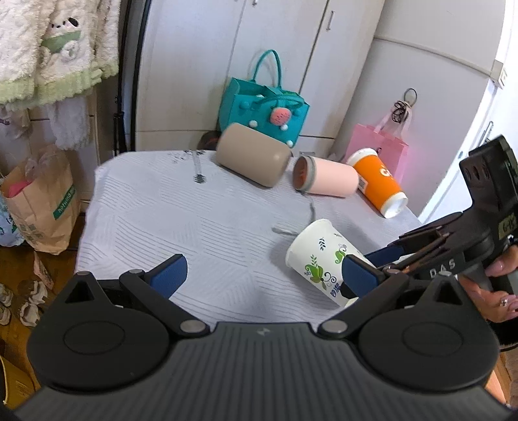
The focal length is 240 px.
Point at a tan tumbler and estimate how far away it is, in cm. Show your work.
Pixel: (252, 154)
Edge pixels: (219, 139), (285, 169)
Apparent span = sqrt((285 - 219)**2 + (169 - 139)**2) = 72 px
Real span ~ 11.1 cm
Depth = focal length * real span / apparent span = 240 * 11.1 / 72 = 37.0 cm
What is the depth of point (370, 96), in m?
1.07
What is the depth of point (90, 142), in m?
0.81
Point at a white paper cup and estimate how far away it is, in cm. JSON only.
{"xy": [317, 253], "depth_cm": 22.5}
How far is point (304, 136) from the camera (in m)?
1.20
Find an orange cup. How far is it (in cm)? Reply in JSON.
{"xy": [378, 185], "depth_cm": 42.3}
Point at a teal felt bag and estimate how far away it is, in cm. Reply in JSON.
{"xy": [275, 111], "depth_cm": 76.7}
